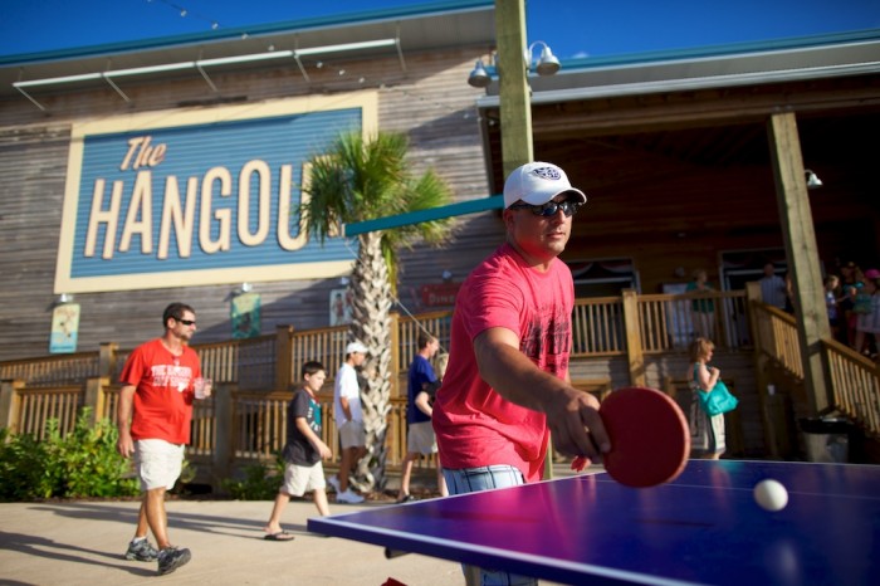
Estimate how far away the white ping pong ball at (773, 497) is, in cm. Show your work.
Opposite edges: (753, 495), (788, 495)
True size ≈ 7.7 cm
Apparent size = 788 - 753 = 35 px
Focal length ≈ 600 px
Depth = focal length · true size / apparent size = 600 · 7.7 / 35 = 132.0 cm
